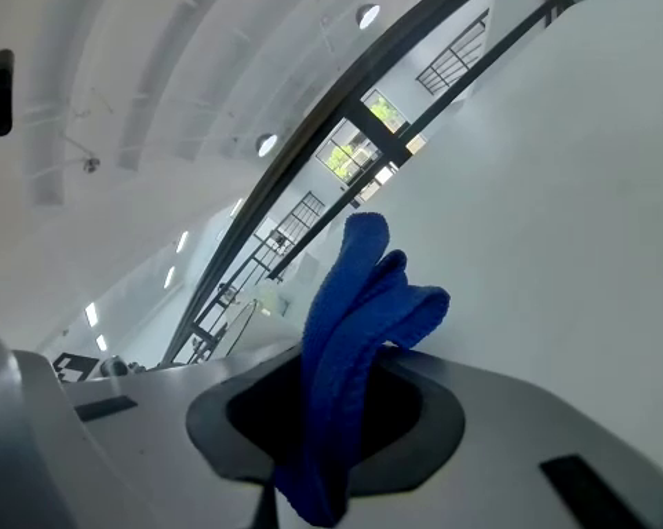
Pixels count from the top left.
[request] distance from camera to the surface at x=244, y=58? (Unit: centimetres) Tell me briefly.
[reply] Approximately 263.7 cm.
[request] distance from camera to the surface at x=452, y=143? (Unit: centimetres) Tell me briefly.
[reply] Approximately 29.9 cm.
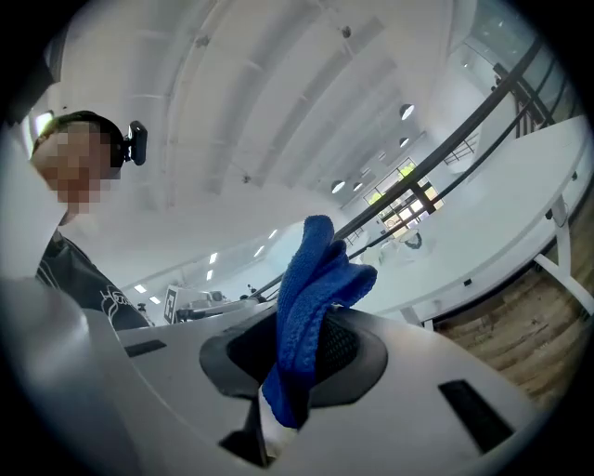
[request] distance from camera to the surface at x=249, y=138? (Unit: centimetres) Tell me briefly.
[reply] Approximately 279.4 cm.
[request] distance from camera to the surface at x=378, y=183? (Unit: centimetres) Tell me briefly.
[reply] Approximately 627.2 cm.
